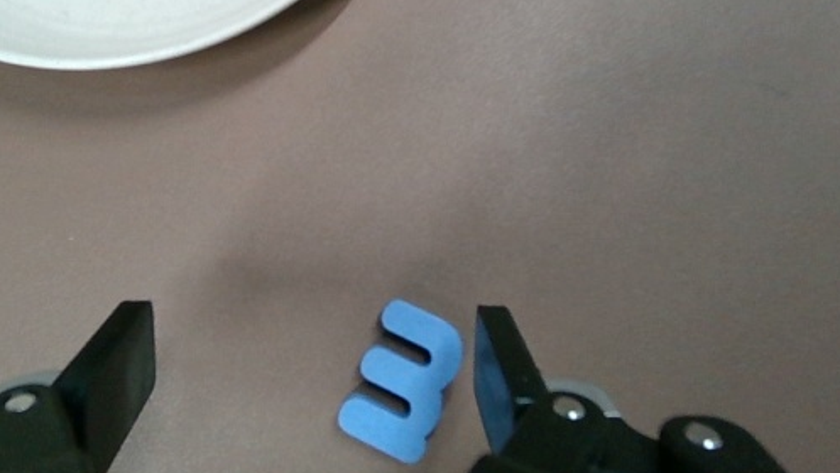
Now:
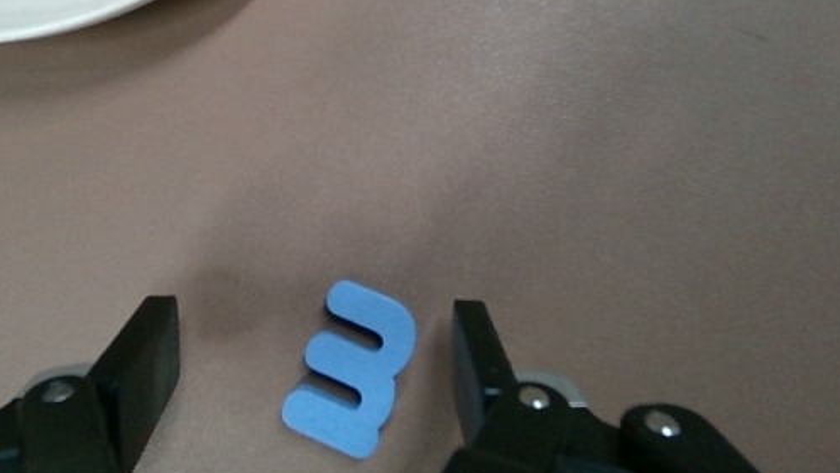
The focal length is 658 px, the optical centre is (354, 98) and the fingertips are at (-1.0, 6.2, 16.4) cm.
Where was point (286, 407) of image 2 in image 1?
[342, 414]
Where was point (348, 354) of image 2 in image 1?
[400, 368]
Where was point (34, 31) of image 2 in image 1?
[116, 61]
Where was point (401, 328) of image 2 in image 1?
[449, 345]
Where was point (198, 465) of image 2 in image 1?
[257, 463]
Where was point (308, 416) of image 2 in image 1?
[362, 423]
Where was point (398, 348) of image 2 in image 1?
[445, 364]
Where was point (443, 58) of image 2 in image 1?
[472, 85]
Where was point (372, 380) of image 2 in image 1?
[421, 393]
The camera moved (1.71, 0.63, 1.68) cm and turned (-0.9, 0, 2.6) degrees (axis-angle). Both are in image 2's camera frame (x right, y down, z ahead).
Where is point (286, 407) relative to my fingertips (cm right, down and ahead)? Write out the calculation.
Same point in image 1: (342, 414)
Lens distortion: small
With the camera's turn undone = (342, 414) rotated by (0.9, 0, -2.6) degrees = (356, 402)
Parallax in x = 356 - 286 = 70 px
Pixels from centre = 356 - 354 = 2 px
Depth = (focal length × move right - pixels from centre × move ahead) / parallax = (658 × 1.71 - 2 × 1.68) / 70 = (1125.18 - 3.36) / 70 = 1121.82 / 70 = 16.0 cm
Right of the camera = (x - centre x) × depth / focal length = (286 - 354) × 16.0 / 658 = -1.7 cm
Down from the camera = (y - centre y) × depth / focal length = (407 - 98) × 16.0 / 658 = 7.5 cm
Offset = (right, down, depth) - fingertips = (-1.7, 7.5, 16.0) - (-1.0, 6.2, 16.4) = (-0.7, 1.3, -0.4) cm
Would closing now pinch that exact spot? maybe
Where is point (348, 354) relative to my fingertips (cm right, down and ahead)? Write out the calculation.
Same point in image 1: (400, 368)
Lens distortion: small
With the camera's turn undone = (400, 368) rotated by (0.9, 0, -2.6) degrees = (412, 354)
Parallax in x = 412 - 348 = 64 px
Pixels from centre = 412 - 354 = 58 px
Depth = (focal length × move right - pixels from centre × move ahead) / parallax = (658 × 1.71 - 58 × 1.68) / 64 = (1125.18 - 97.44) / 64 = 1027.74 / 64 = 16.1 cm
Right of the camera = (x - centre x) × depth / focal length = (348 - 354) × 16.1 / 658 = -0.1 cm
Down from the camera = (y - centre y) × depth / focal length = (354 - 98) × 16.1 / 658 = 6.3 cm
Offset = (right, down, depth) - fingertips = (-0.1, 6.3, 16.1) - (-1.0, 6.2, 16.4) = (0.9, 0.1, -0.3) cm
Would closing now pinch that exact spot? yes
